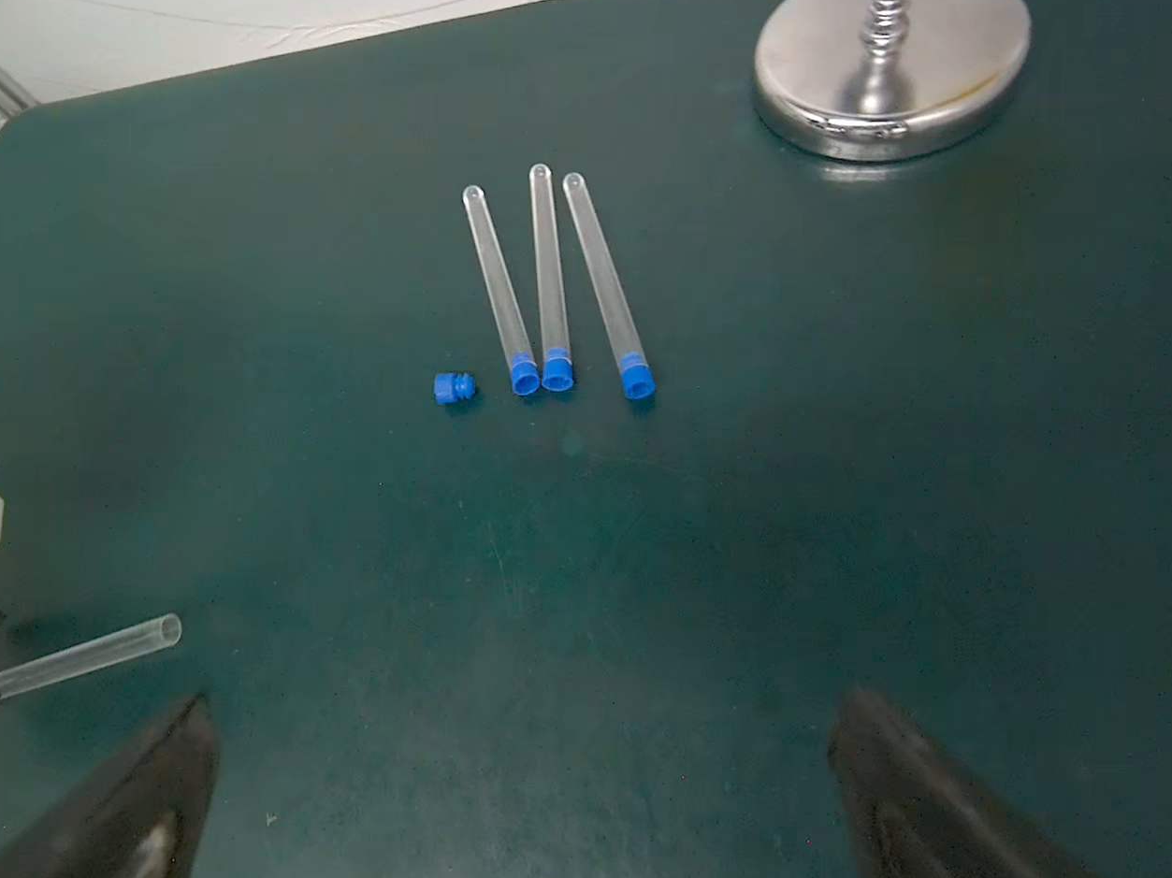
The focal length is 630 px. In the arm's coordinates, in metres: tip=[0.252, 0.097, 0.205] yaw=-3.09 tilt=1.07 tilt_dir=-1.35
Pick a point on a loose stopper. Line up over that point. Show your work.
Loose stopper: pixel (455, 387)
Where the gripper would land: (666, 785)
Gap right in the picture ≈ -0.094 m
Gap up in the picture ≈ 0.180 m
Picture right, in the arm's axes = (cos(yaw), sin(yaw)) = (cos(-3.09), sin(-3.09)) = (-0.999, -0.052)
Picture up, in the arm's axes = (-sin(yaw), cos(yaw)) = (0.052, -0.999)
Move = gap right * picture right + gap up * picture up = -0.094 * (-0.999, -0.052) + 0.180 * (0.052, -0.999) = (0.103, -0.175) m
New position = tip + move = (0.252, 0.097) + (0.103, -0.175) = (0.355, -0.078) m
Length of the move = sqrt(0.103^2 + (-0.175)^2) = 0.203 m
Lined up to begin with (within 0.02 m)? 0.203 >= 0.02, so no
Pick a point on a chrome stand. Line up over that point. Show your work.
Chrome stand: pixel (891, 47)
Where the gripper would land: (666, 785)
Gap right in the picture ≈ 0.171 m
Gap up in the picture ≈ 0.335 m
Picture right, in the arm's axes = (cos(yaw), sin(yaw)) = (cos(-3.09), sin(-3.09)) = (-0.999, -0.052)
Picture up, in the arm's axes = (-sin(yaw), cos(yaw)) = (0.052, -0.999)
Move = gap right * picture right + gap up * picture up = 0.171 * (-0.999, -0.052) + 0.335 * (0.052, -0.999) = (-0.153, -0.344) m
New position = tip + move = (0.252, 0.097) + (-0.153, -0.344) = (0.099, -0.247) m
Length of the move = sqrt((-0.153)^2 + (-0.344)^2) = 0.376 m
Lined up to begin with (within 0.02 m)? 0.376 >= 0.02, so no
